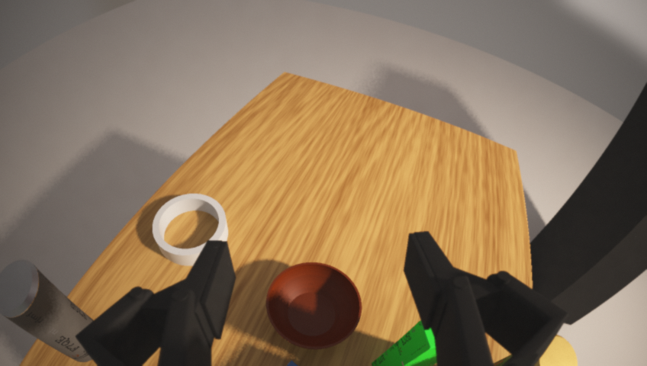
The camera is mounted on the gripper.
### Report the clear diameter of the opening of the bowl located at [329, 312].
91 mm

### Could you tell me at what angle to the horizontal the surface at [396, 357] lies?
90 deg

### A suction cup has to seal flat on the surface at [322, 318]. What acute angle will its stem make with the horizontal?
90 deg

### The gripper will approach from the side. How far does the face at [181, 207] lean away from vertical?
0 deg

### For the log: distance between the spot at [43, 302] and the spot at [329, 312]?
278 mm

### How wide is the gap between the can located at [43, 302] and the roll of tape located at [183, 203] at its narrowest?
118 mm

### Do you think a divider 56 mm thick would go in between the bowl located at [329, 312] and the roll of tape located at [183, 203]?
yes

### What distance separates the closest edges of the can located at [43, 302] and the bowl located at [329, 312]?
186 mm

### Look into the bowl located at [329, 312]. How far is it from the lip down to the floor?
30 mm

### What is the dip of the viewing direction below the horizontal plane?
45 deg

